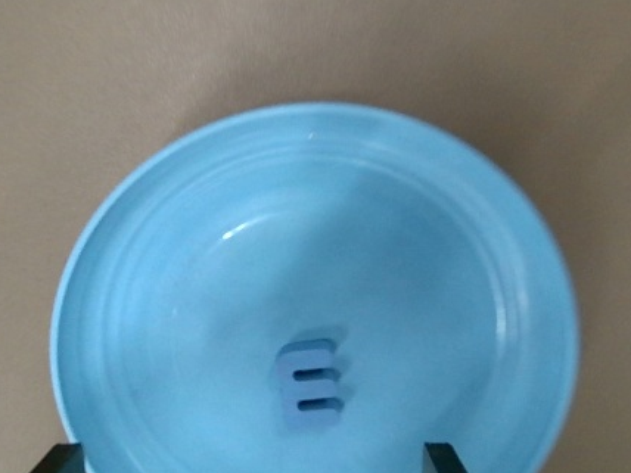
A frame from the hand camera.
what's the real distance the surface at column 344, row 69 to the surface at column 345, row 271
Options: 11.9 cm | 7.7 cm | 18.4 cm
7.7 cm
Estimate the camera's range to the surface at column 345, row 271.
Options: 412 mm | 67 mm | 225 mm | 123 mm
225 mm
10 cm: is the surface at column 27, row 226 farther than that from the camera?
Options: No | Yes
Yes
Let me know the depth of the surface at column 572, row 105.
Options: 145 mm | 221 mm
221 mm
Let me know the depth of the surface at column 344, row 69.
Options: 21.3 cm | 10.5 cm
21.3 cm
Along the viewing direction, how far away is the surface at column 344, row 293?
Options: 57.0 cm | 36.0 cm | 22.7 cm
22.7 cm
